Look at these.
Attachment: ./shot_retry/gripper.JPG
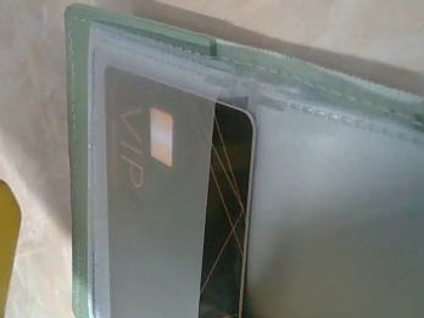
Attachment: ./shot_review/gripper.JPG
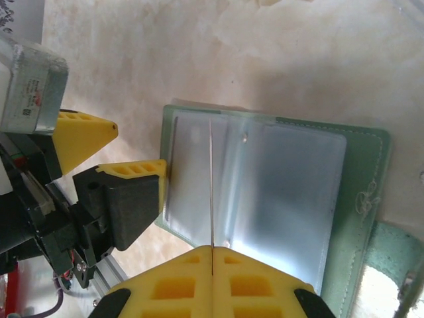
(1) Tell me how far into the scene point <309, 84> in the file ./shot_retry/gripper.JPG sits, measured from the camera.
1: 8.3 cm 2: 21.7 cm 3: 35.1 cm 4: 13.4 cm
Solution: 1
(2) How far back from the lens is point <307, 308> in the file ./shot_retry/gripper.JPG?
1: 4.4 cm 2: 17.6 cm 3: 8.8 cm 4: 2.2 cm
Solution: 3
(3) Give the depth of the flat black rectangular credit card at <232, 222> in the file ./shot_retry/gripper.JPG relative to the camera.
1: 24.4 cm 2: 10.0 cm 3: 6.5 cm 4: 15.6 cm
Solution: 2
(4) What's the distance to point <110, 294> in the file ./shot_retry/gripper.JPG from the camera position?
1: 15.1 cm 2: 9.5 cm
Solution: 1
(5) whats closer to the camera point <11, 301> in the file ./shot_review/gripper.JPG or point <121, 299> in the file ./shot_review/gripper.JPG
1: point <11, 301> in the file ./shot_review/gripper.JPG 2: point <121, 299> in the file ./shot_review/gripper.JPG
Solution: 2
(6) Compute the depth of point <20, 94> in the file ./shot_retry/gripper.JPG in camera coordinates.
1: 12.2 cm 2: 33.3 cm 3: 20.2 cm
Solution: 3
